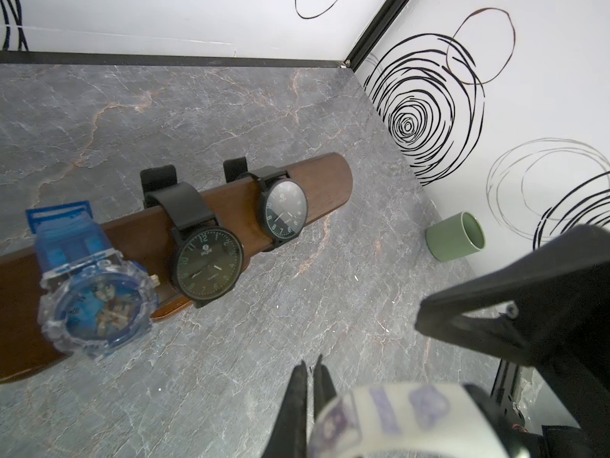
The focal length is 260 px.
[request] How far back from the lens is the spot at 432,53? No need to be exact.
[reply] 57 cm
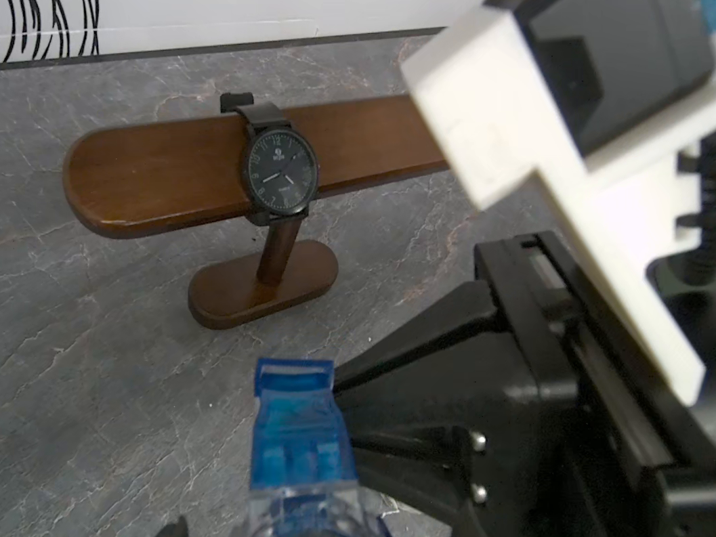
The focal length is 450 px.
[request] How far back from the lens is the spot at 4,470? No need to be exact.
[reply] 24 cm
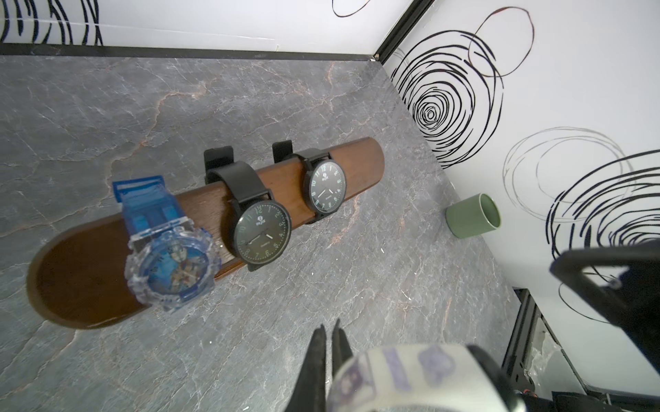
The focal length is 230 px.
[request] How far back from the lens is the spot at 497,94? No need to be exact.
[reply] 53 cm
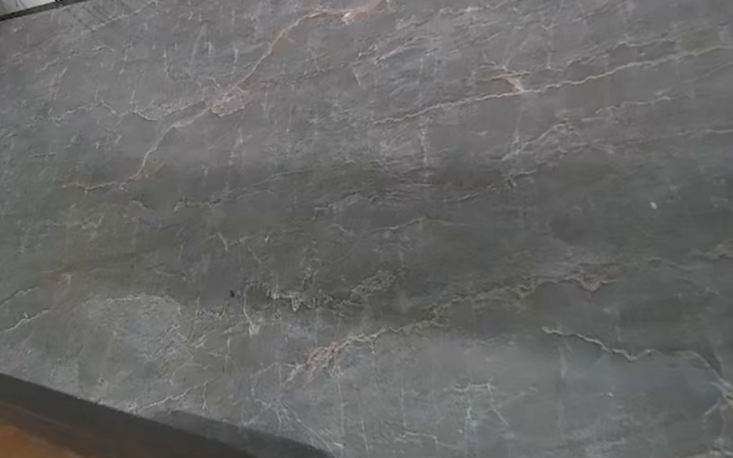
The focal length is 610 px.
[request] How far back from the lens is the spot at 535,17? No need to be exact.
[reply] 31 cm
